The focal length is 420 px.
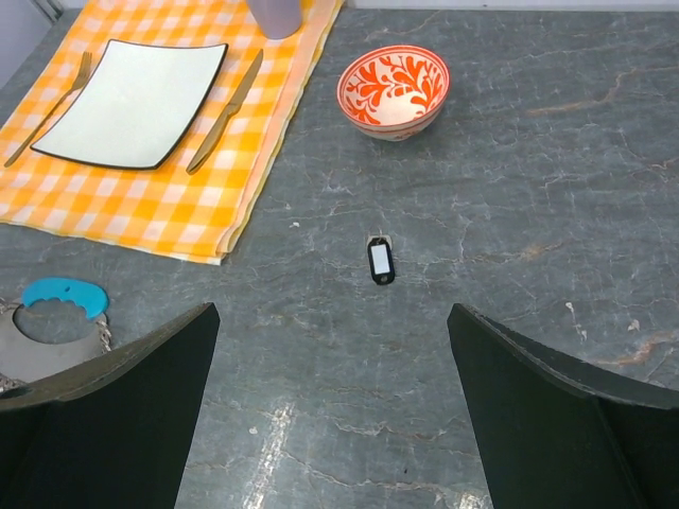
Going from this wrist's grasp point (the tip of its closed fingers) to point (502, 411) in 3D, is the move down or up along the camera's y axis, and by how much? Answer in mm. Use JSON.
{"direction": "down", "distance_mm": 19}

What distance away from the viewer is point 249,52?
1.890 feet

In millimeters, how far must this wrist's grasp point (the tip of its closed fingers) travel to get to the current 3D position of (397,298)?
238

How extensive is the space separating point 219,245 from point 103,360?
0.345 meters

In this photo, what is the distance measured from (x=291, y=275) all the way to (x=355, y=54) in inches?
12.38

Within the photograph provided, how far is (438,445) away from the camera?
1.052ft

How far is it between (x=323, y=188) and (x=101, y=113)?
1.155 ft

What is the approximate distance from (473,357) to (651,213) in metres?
0.346

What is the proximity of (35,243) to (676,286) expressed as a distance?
2.206 ft

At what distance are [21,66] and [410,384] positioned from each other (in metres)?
0.815

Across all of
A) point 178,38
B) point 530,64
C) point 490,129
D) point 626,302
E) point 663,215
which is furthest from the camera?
point 178,38

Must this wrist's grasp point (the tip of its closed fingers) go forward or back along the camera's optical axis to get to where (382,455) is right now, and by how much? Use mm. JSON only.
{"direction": "forward", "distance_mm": 177}

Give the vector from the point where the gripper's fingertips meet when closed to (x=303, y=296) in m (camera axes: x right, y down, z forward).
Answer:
(-0.031, 0.019, 0.251)

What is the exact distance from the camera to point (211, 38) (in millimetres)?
606

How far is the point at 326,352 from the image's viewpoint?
1.218 feet

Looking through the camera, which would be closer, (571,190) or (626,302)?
(626,302)

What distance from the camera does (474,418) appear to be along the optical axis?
125 millimetres

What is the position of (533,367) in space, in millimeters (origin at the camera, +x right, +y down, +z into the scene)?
(42, 24, 89)

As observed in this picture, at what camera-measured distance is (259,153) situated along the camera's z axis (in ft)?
1.592

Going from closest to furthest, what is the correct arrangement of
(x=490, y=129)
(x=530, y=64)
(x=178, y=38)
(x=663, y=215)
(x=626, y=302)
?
(x=626, y=302) → (x=663, y=215) → (x=490, y=129) → (x=530, y=64) → (x=178, y=38)

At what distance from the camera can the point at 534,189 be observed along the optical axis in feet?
1.313

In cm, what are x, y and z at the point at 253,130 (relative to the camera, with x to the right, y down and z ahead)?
(-10.3, -15.1, 50.2)

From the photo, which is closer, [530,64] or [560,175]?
[560,175]

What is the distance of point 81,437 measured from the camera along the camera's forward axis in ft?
0.234

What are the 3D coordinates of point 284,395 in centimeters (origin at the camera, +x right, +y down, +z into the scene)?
(-4.6, 12.2, 36.2)

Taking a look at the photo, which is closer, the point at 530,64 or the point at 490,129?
the point at 490,129

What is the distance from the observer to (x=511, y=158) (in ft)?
1.378
